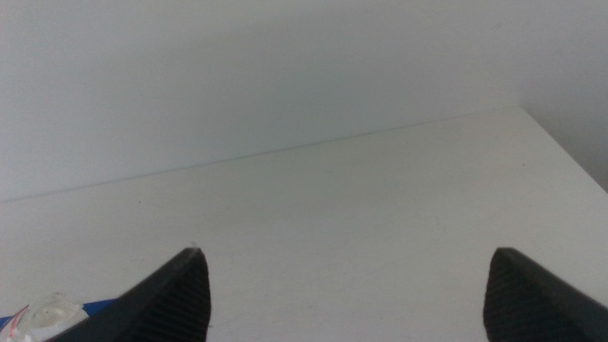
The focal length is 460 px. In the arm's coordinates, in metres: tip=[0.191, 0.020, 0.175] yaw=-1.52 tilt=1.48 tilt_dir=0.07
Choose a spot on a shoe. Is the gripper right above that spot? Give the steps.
Shoe: pixel (41, 317)
Spot straight below the gripper: below the image
Error right in the image: about -0.276 m
Error up in the image: about 0.194 m
Image right, in the arm's axes = (cos(yaw), sin(yaw)) = (cos(-1.52), sin(-1.52)) = (0.051, -0.999)
Image up, in the arm's axes = (-sin(yaw), cos(yaw)) = (0.999, 0.051)
Move = error right * image right + error up * image up = -0.276 * (0.051, -0.999) + 0.194 * (0.999, 0.051) = (0.180, 0.286) m
Target = tip + move = (0.191, 0.020) + (0.180, 0.286) = (0.371, 0.306) m
Distance to move = sqrt(0.180^2 + 0.286^2) = 0.338 m
Lined up (within 0.02 m)? 0.338 >= 0.02, so no
